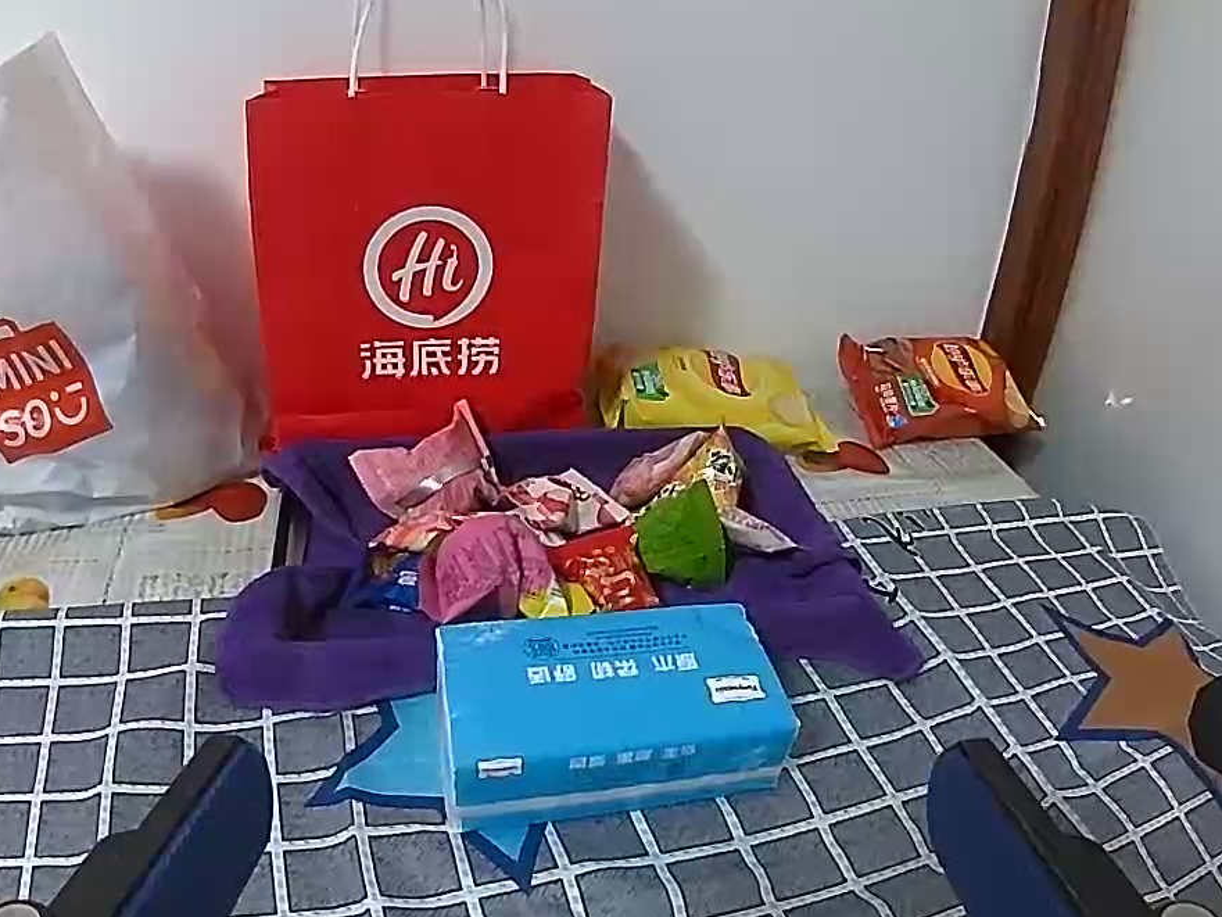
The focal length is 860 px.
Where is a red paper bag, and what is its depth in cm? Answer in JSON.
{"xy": [425, 218], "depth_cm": 51.0}
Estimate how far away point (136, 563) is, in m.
0.493
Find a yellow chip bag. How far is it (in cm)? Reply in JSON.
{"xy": [680, 387], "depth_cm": 65.7}
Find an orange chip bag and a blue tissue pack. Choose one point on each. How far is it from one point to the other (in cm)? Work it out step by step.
Orange chip bag: at (918, 387), depth ≈ 71.9 cm
Blue tissue pack: at (602, 712), depth ≈ 36.1 cm
Gap in the image plane ≈ 34.5 cm
Depth gap = 71.9 - 36.1 = 35.8 cm
Total distance = √(gap in the image plane² + depth gap²) = √(34.5² + 35.8²) = 49.7 cm
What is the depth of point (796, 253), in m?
0.719
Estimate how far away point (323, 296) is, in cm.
52.5
